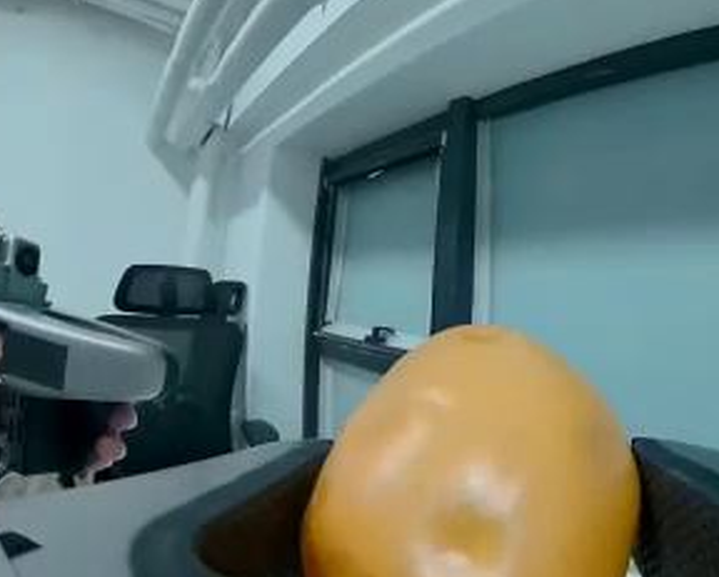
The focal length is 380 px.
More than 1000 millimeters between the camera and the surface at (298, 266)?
yes

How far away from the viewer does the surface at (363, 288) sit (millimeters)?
approx. 1732 millimeters

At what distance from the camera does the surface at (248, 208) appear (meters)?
approx. 2.081 meters

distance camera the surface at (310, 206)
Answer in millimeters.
approx. 1949 millimeters

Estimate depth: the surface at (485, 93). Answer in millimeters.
approx. 1083 millimeters

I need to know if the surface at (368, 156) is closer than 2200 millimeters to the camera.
yes

